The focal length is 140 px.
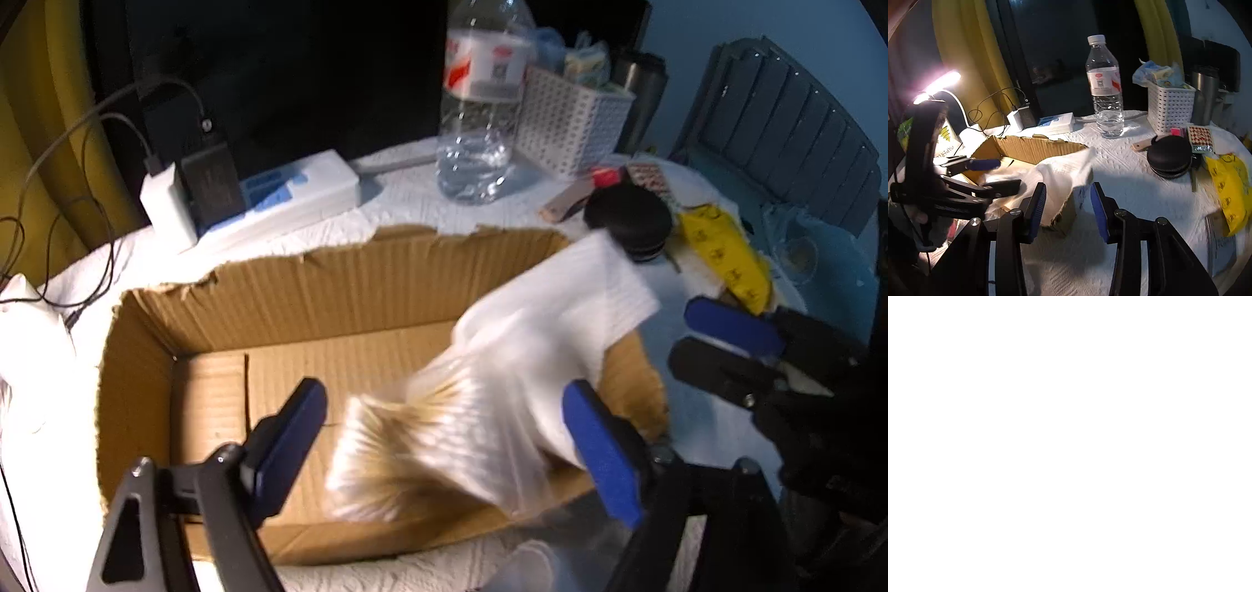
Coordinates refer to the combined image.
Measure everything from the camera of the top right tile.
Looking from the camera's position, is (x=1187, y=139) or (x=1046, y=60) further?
(x=1046, y=60)

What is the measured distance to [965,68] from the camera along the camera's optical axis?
1.296 ft

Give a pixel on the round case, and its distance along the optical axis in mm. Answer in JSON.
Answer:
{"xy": [1170, 157], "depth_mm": 173}

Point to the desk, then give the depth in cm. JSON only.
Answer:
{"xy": [1126, 182], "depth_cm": 21.1}

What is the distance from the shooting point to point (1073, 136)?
0.35 metres

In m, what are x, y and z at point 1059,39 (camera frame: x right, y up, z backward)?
(-0.049, 0.575, -0.575)

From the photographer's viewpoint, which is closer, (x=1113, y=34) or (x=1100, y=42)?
(x=1100, y=42)

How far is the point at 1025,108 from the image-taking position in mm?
357

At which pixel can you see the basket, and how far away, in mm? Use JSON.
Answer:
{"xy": [1170, 109], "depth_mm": 229}

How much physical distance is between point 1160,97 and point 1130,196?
0.669ft

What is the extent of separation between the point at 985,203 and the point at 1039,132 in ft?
0.97

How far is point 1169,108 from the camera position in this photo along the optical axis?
22.8 cm

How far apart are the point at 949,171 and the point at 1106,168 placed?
0.839ft

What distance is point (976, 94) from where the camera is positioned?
48.3 cm

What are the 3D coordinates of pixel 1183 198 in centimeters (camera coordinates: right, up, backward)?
(17.9, -7.6, -15.2)

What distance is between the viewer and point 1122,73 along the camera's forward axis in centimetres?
69.6

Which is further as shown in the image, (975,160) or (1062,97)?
(1062,97)

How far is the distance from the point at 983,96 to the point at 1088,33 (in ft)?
2.05

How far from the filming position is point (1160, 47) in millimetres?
487

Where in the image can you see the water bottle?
(1105,91)

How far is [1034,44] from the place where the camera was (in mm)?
579
